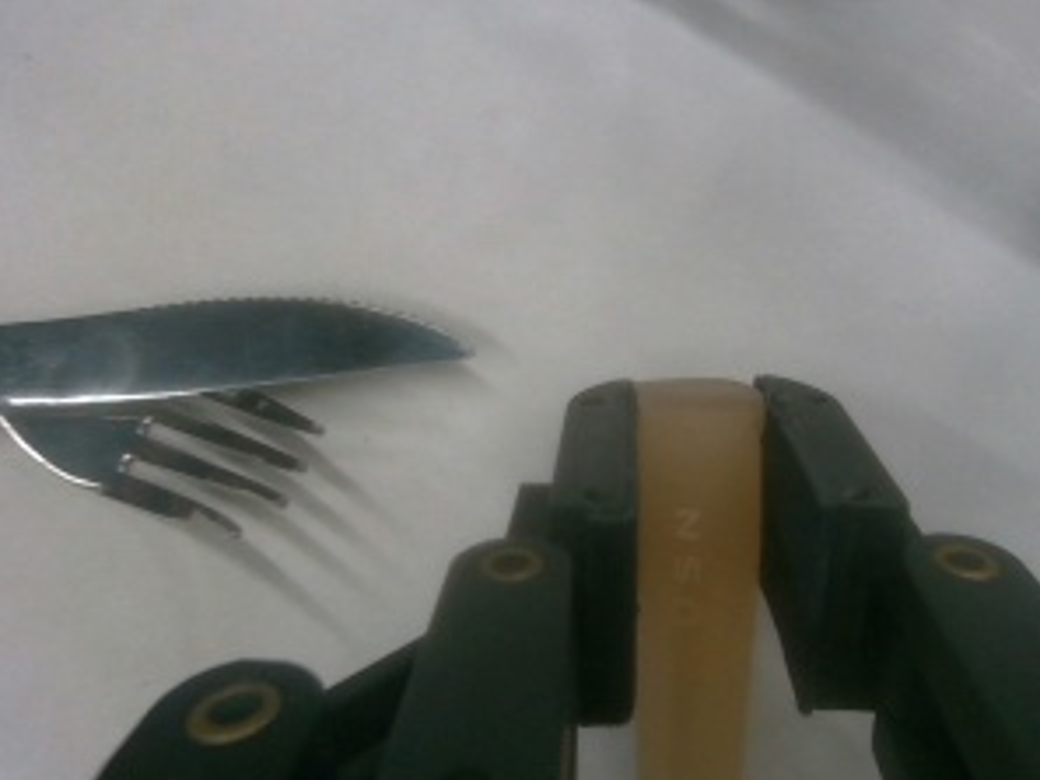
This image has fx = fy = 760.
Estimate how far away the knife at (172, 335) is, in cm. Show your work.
Actual size ≈ 1.5 cm
Edges: (169, 305), (179, 392)
Apparent size = √((179 − 169)² + (392 − 305)²) = 88 px
Distance = focal length × actual size / apparent size = 760 × 1.5 / 88 = 13.0 cm
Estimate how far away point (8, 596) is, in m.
0.119
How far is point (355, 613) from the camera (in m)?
0.116
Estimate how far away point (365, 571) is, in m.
0.118
